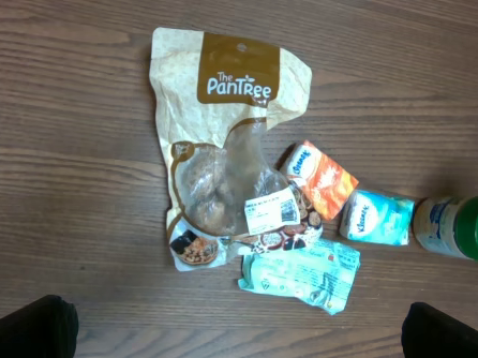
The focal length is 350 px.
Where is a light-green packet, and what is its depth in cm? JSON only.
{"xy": [307, 273], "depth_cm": 34.9}
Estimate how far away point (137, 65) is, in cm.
33.4
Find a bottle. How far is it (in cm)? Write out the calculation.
Location: (468, 228)
Edges: (466, 258), (474, 197)
Size in the image = sqrt((474 - 466)**2 + (258 - 197)**2) = 62 px
True size ~ 6.1 cm
Distance = focal length * true size / size in the image = 350 * 6.1 / 62 = 34.4 cm
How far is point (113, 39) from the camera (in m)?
0.328
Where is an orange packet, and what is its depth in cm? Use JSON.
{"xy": [314, 172], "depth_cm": 34.7}
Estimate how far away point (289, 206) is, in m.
0.312
